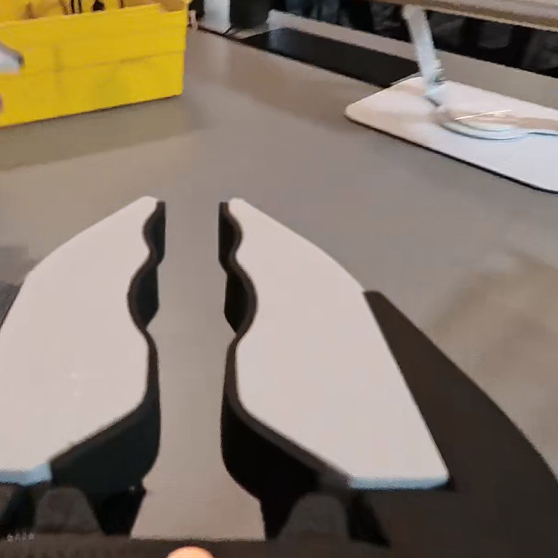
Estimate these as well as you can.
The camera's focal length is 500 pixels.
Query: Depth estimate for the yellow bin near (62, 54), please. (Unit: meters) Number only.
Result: 0.447
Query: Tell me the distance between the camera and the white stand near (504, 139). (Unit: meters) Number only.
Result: 0.503
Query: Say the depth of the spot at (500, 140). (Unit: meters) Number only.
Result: 0.503
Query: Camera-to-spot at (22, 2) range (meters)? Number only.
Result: 0.553
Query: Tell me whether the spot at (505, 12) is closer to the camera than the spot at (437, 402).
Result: No
